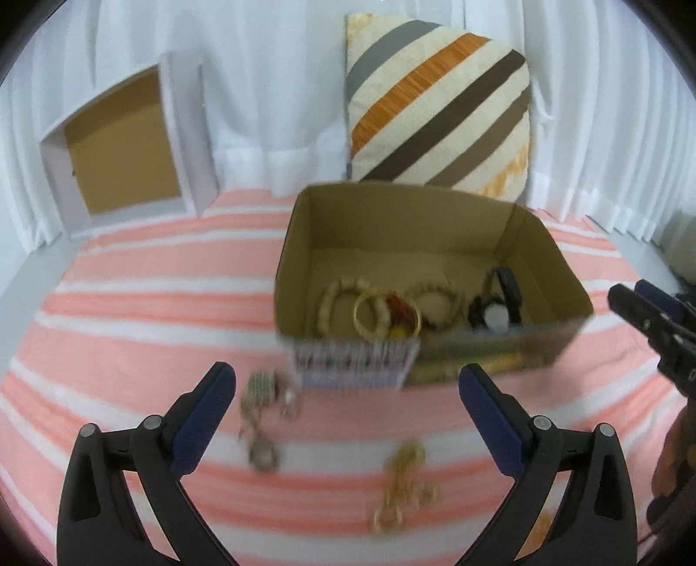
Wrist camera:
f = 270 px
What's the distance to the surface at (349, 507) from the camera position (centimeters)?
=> Approx. 14.4 centimetres.
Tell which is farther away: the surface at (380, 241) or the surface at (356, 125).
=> The surface at (356, 125).
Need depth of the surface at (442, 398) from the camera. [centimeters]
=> Approx. 20.9 centimetres.
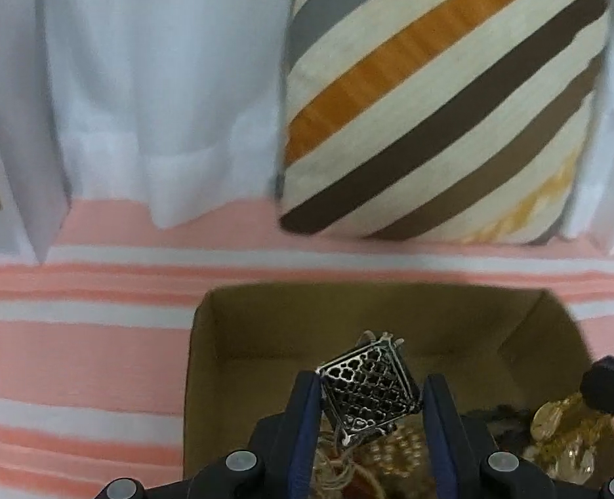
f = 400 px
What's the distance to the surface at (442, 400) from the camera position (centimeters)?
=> Approx. 9.5 centimetres.
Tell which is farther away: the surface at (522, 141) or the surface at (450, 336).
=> The surface at (522, 141).
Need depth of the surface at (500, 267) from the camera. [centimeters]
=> Approx. 46.2 centimetres.
